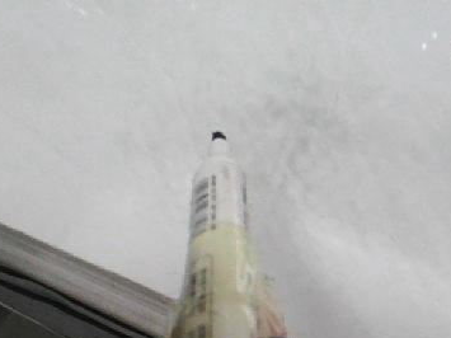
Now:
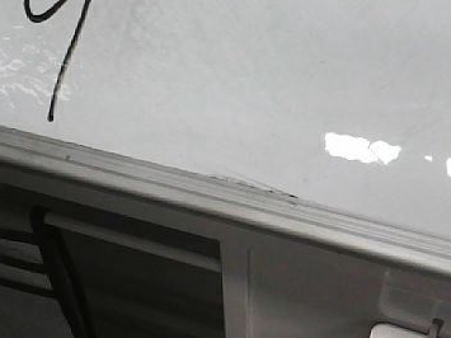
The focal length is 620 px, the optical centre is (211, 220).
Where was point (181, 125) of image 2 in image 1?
[355, 324]
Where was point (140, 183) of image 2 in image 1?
out of view
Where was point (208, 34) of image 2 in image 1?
[410, 213]
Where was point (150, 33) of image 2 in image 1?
[317, 195]
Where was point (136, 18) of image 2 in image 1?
[297, 171]
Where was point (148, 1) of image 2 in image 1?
[316, 151]
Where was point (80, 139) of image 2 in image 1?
hidden
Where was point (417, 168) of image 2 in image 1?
out of view
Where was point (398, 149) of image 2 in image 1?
out of view
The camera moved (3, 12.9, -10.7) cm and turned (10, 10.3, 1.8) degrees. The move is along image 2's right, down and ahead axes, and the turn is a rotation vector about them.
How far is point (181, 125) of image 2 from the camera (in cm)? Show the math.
Match in image 1: (355, 324)
Lens distortion: small
Without the rotation = (355, 324) rotated by (-10, -10.3, -1.8) degrees = (250, 433)
Parallax in y = 433 - 125 = 308 px
Pixels from centre = 433 - 220 = 213 px
Depth = (focal length * move down - pixels from centre * move ahead) / parallax = (620 * 12.9 - 213 * (-10.7)) / 308 = (7998 - (-2279.1)) / 308 = 10277.1 / 308 = 33.4 cm
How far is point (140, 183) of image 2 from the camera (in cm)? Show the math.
Match in image 1: out of view, so can't triangulate
Depth by eye: about 34.2 cm
